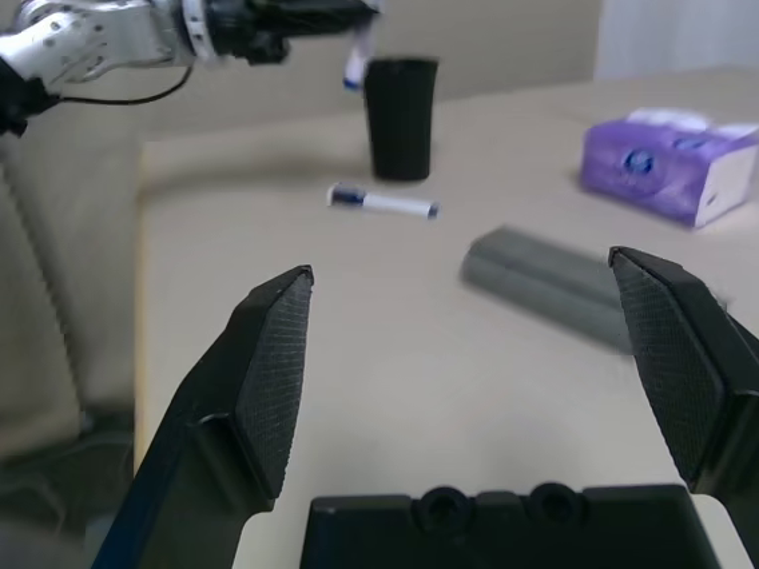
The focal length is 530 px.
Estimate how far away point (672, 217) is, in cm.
44.3
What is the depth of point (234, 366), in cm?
8.8
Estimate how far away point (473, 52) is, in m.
1.246
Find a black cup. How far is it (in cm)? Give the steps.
Position in the image: (398, 84)
Edge pixels: (368, 116), (430, 121)
Span in pixels = √((430 − 368)² + (121 − 116)²) = 62 px
Actual span ≈ 6.2 cm
Depth = focal length × actual span ÷ span in pixels = 530 × 6.2 ÷ 62 = 53.0 cm
